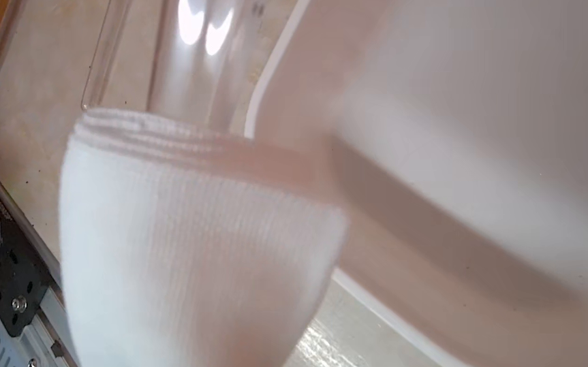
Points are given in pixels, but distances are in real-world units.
Operator: How far apart, point to point, are point 58,114 and point 455,14?
Robot: 30.4cm.
Operator: Is point 362,67 located more distant from the camera compared to point 83,36? Return a boolean.
Robot: False
Operator: How distant is point 83,36 from point 362,67?
Robot: 24.1cm.
Operator: How far away from the viewer does point 373,357 sit?
Robot: 24.9cm.
Operator: Work out whether point 368,182 or point 58,114 is the more distant one.
Robot: Point 58,114.
Operator: How far does point 455,14 lie from the point of view of this shot?
Robot: 24.1cm.
Operator: distance from camera to point 550,80?
Robot: 22.4cm.
